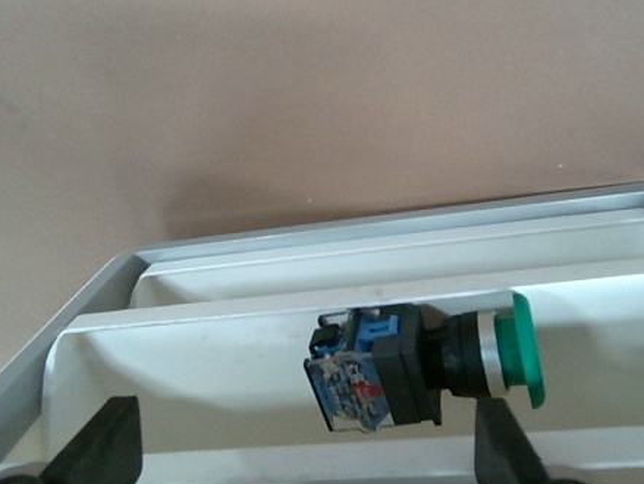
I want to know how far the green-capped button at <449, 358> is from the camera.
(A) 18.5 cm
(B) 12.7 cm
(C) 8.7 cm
(A)
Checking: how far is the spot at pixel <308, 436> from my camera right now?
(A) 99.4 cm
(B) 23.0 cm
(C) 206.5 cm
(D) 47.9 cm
(B)
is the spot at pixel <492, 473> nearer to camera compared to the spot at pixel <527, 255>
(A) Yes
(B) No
(A)
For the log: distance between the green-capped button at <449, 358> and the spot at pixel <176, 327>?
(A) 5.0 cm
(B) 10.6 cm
(B)
